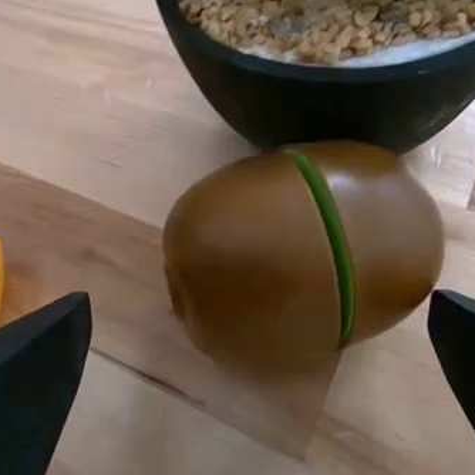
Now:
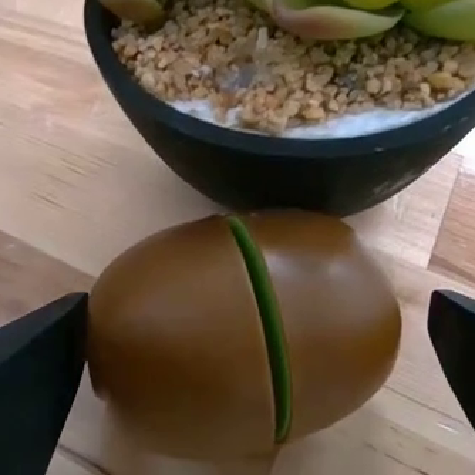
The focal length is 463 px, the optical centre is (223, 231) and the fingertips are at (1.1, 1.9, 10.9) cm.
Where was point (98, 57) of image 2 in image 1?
[165, 14]
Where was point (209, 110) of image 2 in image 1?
[268, 53]
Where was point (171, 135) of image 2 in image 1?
[235, 73]
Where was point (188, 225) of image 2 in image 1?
[249, 158]
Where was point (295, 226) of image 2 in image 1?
[349, 152]
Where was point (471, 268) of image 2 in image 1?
out of view
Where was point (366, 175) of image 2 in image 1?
[408, 104]
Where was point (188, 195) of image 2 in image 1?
[237, 154]
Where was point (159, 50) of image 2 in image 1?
[221, 6]
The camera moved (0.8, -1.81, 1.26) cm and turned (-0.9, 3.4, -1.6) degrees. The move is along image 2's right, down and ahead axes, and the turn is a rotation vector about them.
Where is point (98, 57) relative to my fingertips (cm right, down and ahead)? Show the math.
Match in image 1: (165, 14)
Lens distortion: small
Corrected for the turn = (165, 14) rotated by (0.9, -3.4, 1.6) degrees = (143, 1)
Parallax in y = 1 - 57 = -56 px
Pixels from centre = 1 - 231 = -230 px
Depth = (focal length * move down - pixels from centre * move ahead) / parallax = (463 * (-1.81) - (-230) * 1.26) / (-56) = (-838.03 - (-289.8)) / (-56) = -548.23 / (-56) = 9.8 cm
Right of the camera = (x - centre x) * depth / focal length = (98 - 223) * 9.8 / 463 = -2.6 cm
Down from the camera = (y - centre y) * depth / focal length = (57 - 231) * 9.8 / 463 = -3.7 cm
Offset = (right, down, depth) - fingertips = (-2.6, -3.7, 9.8) - (1.1, 1.9, 10.9) = (-3.7, -5.6, -1.1) cm
Would the fingertips close on that exact spot? no
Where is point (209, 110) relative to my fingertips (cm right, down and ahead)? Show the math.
Match in image 1: (268, 53)
Lens distortion: small
Corrected for the turn = (268, 53) rotated by (0.9, -3.4, 1.6) degrees = (246, 46)
Parallax in y = 46 - 110 = -64 px
Pixels from centre = 46 - 231 = -185 px
Depth = (focal length * move down - pixels from centre * move ahead) / parallax = (463 * (-1.81) - (-185) * 1.26) / (-64) = (-838.03 - (-233.1)) / (-64) = -604.93 / (-64) = 9.5 cm
Right of the camera = (x - centre x) * depth / focal length = (209 - 223) * 9.5 / 463 = -0.3 cm
Down from the camera = (y - centre y) * depth / focal length = (110 - 231) * 9.5 / 463 = -2.5 cm
Offset = (right, down, depth) - fingertips = (-0.3, -2.5, 9.5) - (1.1, 1.9, 10.9) = (-1.4, -4.4, -1.4) cm
Would the fingertips close on that exact spot? no
